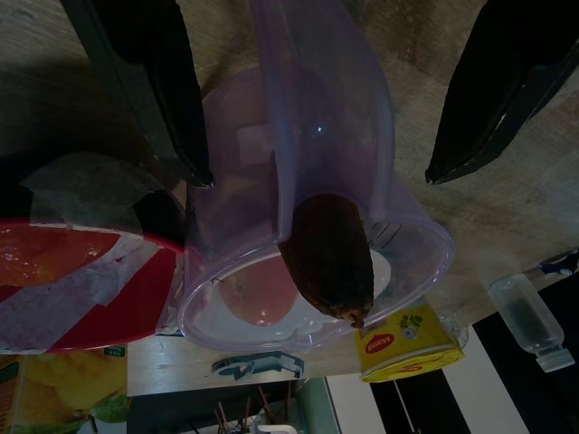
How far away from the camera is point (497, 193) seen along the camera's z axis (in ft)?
0.95

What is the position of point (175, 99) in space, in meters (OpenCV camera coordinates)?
(-0.023, -0.025, 0.074)

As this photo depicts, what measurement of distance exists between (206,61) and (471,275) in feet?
1.41

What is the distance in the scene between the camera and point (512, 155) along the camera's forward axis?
0.25m

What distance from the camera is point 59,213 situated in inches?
5.15

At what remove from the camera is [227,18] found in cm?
12.6

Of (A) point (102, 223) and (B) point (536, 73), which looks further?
(A) point (102, 223)

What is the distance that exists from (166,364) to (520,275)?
499 mm

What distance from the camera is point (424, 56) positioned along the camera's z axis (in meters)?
0.16

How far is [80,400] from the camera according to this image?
0.818 ft

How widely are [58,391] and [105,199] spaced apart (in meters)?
0.18

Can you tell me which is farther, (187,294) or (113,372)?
(113,372)

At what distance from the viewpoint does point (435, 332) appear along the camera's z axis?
1.062ft

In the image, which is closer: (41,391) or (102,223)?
(102,223)

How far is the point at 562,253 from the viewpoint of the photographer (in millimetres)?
463

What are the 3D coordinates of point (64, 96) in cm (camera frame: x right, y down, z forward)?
(-8.8, -5.0, 14.0)

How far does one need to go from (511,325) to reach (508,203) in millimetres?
280
